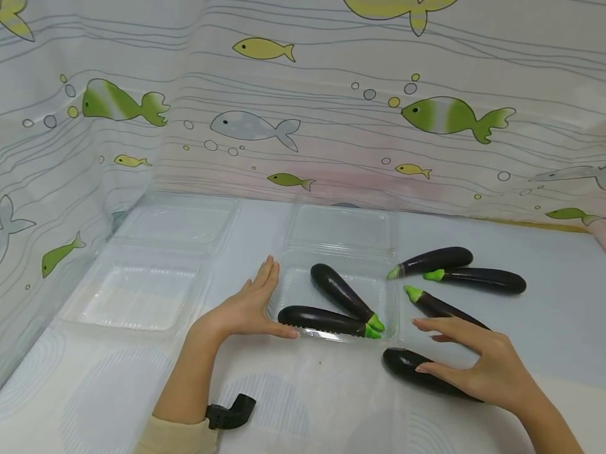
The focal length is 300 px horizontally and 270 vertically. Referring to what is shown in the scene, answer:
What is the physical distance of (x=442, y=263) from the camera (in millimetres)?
541

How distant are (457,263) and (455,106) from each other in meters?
0.301

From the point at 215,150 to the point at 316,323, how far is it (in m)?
0.414

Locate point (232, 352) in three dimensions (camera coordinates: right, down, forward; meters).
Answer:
(-0.108, 0.216, 0.459)

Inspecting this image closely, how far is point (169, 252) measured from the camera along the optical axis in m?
0.588

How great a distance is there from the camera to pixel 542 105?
45.3 centimetres

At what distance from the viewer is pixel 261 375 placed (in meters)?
0.440

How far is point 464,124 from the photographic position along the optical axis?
1.641 feet

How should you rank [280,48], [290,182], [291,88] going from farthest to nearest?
[290,182]
[291,88]
[280,48]

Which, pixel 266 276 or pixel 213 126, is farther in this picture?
pixel 213 126

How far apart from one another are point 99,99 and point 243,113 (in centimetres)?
22.7

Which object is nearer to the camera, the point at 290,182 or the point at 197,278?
the point at 197,278

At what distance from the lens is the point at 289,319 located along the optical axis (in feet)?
1.520

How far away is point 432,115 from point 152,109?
453 mm

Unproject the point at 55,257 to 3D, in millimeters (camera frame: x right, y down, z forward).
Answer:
(-417, 57, 500)

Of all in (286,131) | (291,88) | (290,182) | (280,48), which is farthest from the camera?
(290,182)

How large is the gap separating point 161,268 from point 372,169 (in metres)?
0.465

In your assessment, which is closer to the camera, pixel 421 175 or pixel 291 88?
pixel 291 88

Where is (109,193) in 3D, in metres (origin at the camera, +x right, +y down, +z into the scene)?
(-0.389, -0.074, 0.598)

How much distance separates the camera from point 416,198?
62.6 centimetres

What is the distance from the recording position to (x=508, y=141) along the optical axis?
51.0cm

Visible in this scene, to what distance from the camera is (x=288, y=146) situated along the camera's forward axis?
577 mm

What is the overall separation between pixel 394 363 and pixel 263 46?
555mm
